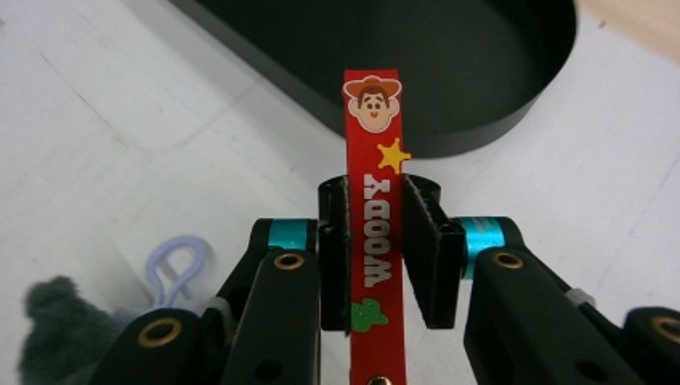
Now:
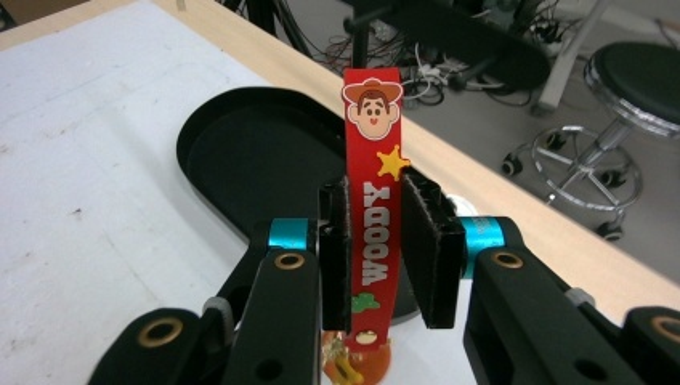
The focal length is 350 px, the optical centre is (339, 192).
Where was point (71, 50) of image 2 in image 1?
out of view
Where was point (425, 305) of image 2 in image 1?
on the gripper
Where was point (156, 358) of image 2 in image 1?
on the gripper
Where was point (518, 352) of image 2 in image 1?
on the gripper
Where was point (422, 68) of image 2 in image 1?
out of view
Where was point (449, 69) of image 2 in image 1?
out of view
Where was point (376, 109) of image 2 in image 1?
moved
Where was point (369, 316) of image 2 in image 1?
moved
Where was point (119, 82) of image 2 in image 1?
out of view
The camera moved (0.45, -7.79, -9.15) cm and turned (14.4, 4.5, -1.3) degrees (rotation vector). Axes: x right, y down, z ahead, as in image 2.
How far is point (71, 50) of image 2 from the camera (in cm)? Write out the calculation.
In image 1: out of view, so can't triangulate
Depth by eye: about 45.7 cm
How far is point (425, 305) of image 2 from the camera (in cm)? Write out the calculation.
In image 1: it moves with the camera, so can't triangulate
Depth by eye: about 7.9 cm
